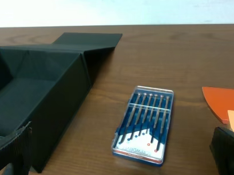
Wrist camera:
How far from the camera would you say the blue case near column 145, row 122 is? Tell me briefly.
Roughly 29.0 centimetres.
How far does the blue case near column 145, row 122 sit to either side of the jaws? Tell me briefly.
Maybe 3.6 centimetres to the right.
